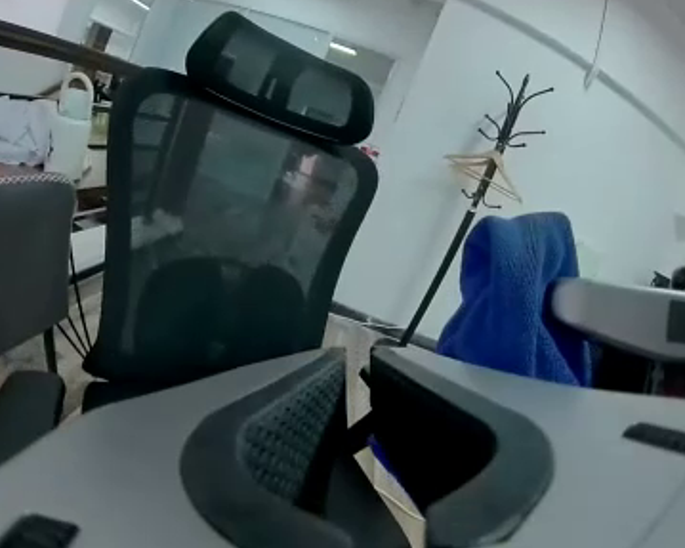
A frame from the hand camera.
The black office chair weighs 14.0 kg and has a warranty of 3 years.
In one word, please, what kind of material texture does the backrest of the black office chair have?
Mesh
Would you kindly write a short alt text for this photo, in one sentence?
A tilted view of an office with a black mesh chair, a coat stand and a blue cloth, seen past a gripper's dark jaws.
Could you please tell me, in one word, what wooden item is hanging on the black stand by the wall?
Hanger
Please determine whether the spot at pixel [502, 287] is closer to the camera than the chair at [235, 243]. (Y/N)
Y.
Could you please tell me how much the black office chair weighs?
The black office chair weighs 14.0 kg.
